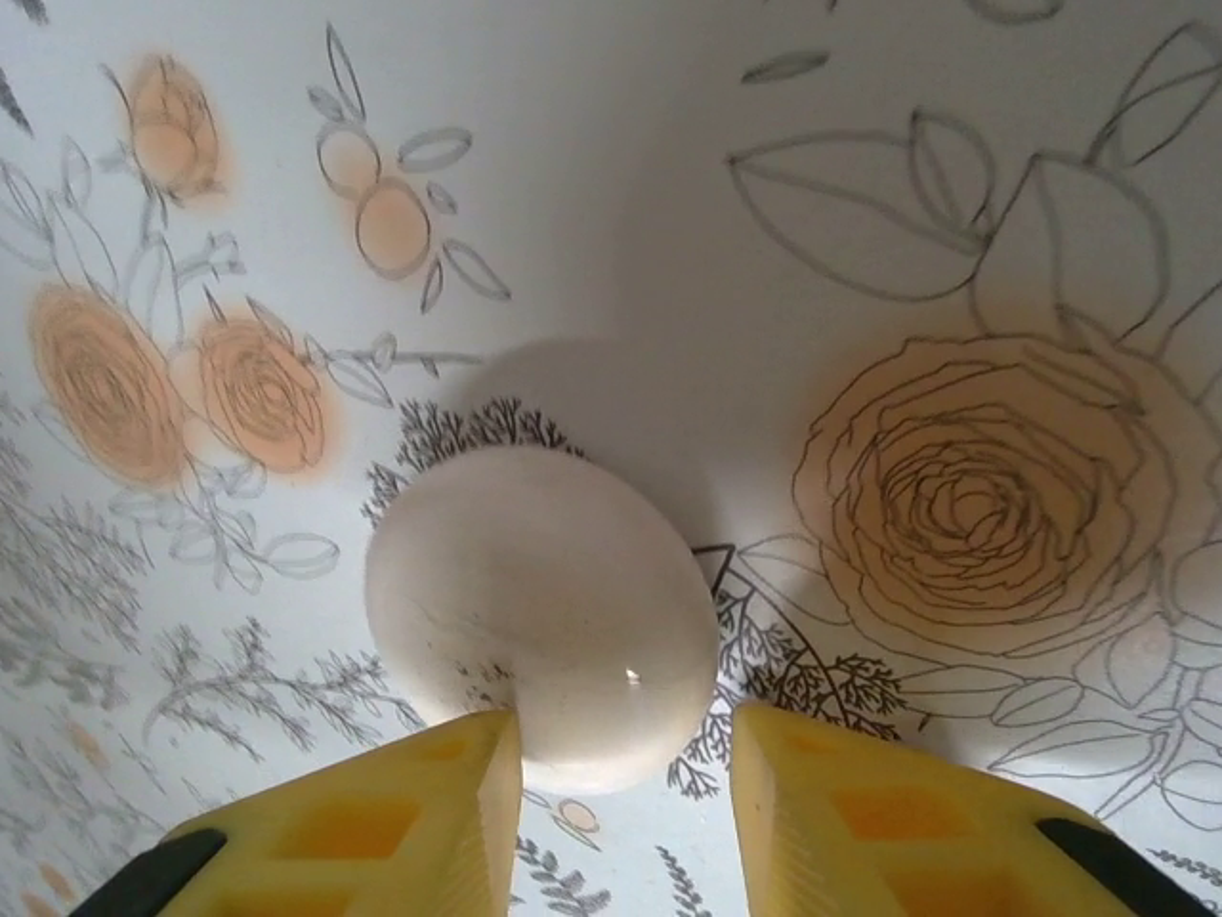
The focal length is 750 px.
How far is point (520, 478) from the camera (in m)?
0.088
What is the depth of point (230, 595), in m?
0.150
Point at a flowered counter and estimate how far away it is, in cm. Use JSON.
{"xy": [993, 174], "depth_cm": 6.6}
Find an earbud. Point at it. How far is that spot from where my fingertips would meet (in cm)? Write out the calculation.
Where the fingertips would meet: at (626, 742), depth ≈ 9.3 cm
Earbud: at (543, 612), depth ≈ 8.6 cm
Forward = object depth - fingertip depth = 8.6 - 9.3 = -0.7 cm
Right of the fingertips ≈ -1.0 cm
Down from the fingertips ≈ -1.8 cm
Straight-line distance = sqrt(forward^2 + right^2 + down^2) = sqrt((-0.7)^2 + (-1.0)^2 + (-1.8)^2) = 2.2 cm
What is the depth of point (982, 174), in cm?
6.7
